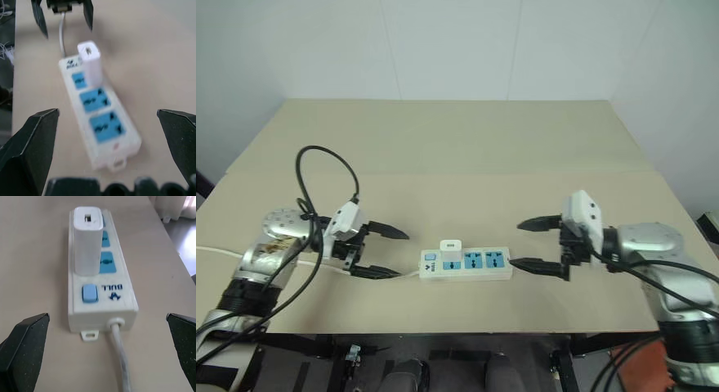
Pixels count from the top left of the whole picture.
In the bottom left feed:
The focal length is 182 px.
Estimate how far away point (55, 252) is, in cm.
24.0
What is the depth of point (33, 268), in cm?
22.1
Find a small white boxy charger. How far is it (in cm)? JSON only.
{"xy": [88, 240], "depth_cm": 13.6}
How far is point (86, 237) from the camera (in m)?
0.13
